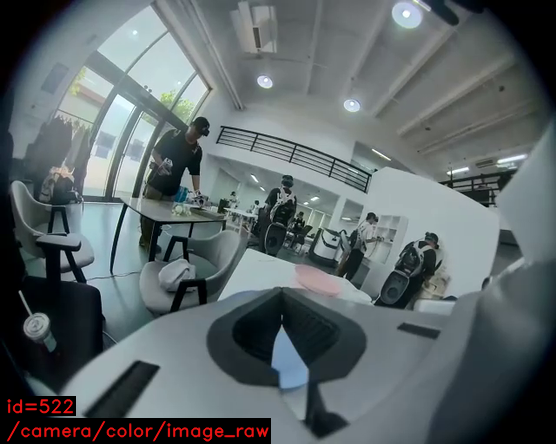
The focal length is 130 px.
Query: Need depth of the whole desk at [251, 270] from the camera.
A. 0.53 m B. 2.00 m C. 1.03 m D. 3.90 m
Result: A.
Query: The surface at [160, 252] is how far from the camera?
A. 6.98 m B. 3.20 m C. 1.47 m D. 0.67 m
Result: C.
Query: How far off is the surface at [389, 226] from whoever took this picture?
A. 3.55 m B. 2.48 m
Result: B.
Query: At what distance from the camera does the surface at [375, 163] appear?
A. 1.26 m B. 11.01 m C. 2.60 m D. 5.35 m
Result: D.
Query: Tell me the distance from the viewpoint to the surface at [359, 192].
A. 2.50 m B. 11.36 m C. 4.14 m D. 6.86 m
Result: C.
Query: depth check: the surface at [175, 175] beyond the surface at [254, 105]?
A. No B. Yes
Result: A.
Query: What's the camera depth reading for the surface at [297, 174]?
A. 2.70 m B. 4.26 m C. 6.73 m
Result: B.
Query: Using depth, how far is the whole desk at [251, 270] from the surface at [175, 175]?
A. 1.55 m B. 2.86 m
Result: A.
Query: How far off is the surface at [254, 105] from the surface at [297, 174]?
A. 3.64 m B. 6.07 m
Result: A.
